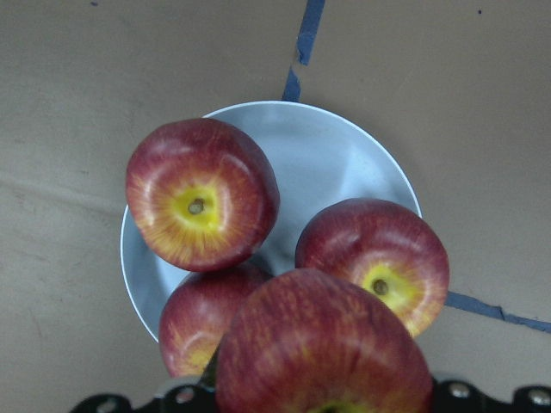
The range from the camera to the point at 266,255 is 25.5 cm.
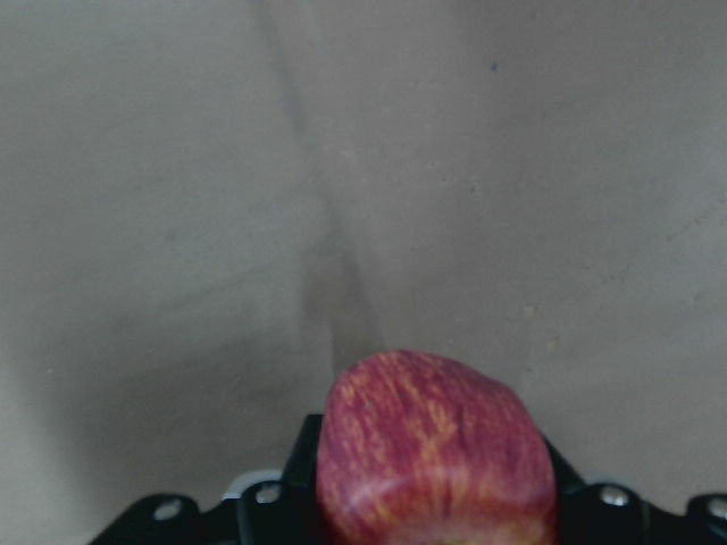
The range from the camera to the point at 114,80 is 14.4 cm.
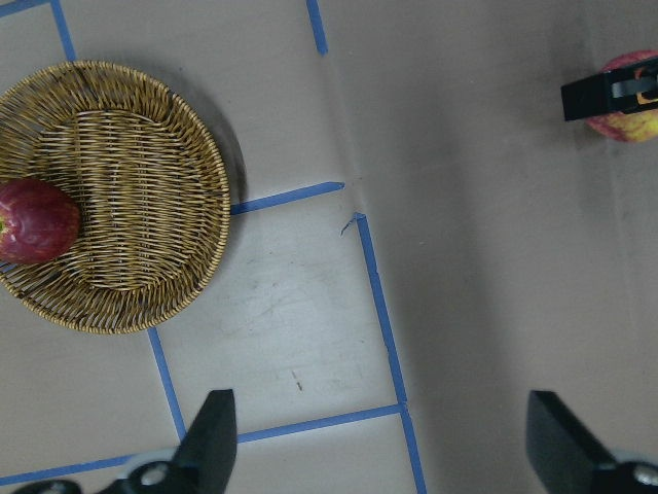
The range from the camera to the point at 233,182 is 46.2 cm.
